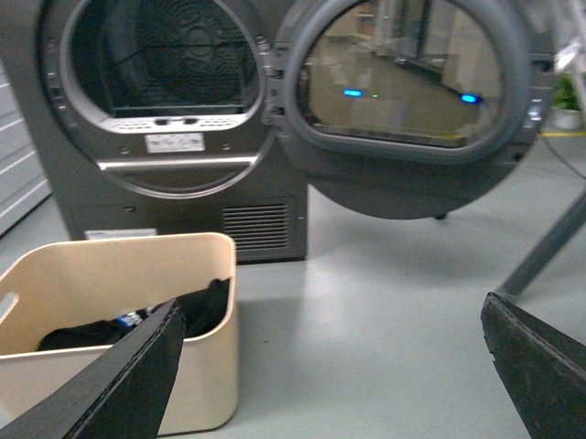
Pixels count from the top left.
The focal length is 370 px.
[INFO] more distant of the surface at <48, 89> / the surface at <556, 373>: surface at <48, 89>
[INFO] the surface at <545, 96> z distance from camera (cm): 61
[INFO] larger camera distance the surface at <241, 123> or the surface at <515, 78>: surface at <241, 123>
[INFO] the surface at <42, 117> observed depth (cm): 76
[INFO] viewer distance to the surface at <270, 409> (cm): 62
